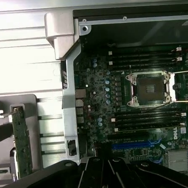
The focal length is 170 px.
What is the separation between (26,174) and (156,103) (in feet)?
0.983

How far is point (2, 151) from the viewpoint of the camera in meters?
0.362

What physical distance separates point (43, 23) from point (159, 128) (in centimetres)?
34.4

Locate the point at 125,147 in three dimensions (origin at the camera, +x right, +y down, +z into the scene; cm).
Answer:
(6.7, 11.5, 35.1)

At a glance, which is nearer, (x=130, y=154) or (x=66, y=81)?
(x=66, y=81)

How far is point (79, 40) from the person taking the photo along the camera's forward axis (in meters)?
0.216

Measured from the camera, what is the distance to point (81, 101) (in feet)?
1.063

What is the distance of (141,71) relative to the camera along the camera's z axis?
0.354 meters

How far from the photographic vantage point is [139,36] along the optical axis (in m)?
0.299

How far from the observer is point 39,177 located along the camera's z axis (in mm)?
84

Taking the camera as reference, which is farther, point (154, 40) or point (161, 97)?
point (161, 97)

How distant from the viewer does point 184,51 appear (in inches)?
13.57

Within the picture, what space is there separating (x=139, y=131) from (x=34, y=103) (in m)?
0.235

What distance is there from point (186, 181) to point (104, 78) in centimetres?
28.3

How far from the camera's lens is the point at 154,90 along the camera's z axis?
354 mm

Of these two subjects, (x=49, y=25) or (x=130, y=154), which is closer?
(x=49, y=25)

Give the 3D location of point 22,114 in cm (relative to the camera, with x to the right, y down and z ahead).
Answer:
(-14.0, 4.0, 32.2)
